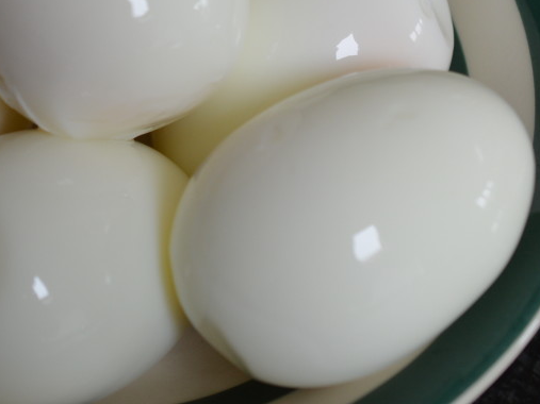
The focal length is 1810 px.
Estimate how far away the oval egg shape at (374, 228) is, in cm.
26.6
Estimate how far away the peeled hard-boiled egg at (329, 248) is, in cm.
26.6
